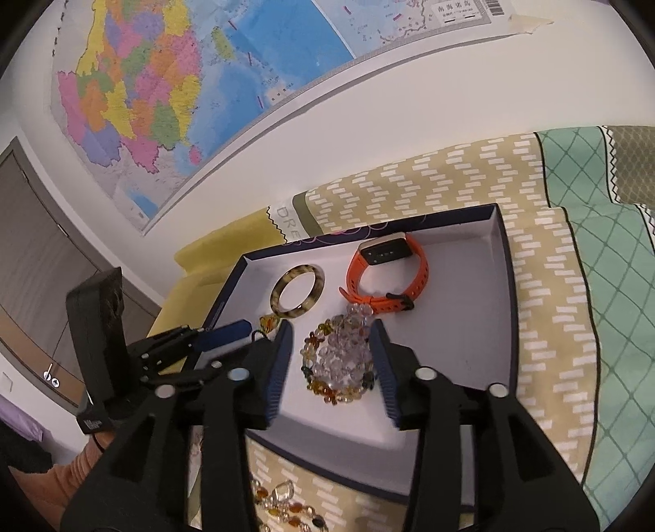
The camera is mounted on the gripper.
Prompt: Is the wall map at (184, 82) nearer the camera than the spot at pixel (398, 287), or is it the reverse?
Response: spot at pixel (398, 287)

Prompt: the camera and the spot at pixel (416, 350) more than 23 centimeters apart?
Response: No

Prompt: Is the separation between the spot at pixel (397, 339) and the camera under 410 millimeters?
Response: Yes

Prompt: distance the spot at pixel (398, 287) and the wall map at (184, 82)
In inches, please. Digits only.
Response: 14

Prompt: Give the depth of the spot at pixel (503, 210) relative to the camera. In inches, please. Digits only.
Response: 8

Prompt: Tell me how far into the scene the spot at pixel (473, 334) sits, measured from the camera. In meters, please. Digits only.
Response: 0.13

